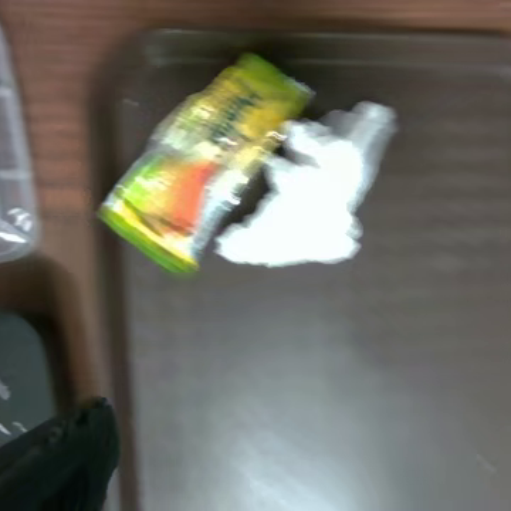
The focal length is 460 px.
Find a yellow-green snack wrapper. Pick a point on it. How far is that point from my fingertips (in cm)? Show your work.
Where the fingertips would meet: at (317, 419), depth ≈ 9.5 cm
Yellow-green snack wrapper: at (173, 196), depth ≈ 25.1 cm
Forward = object depth − fingertip depth = 25.1 − 9.5 = 15.6 cm
Right of the fingertips ≈ -8.0 cm
Down from the fingertips ≈ -6.6 cm
Distance = √(forward² + right² + down²) = √(15.6² + (-8.0)² + (-6.6)²) = 18.7 cm
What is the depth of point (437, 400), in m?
0.296
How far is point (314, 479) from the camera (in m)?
0.284
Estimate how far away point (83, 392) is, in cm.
25.8
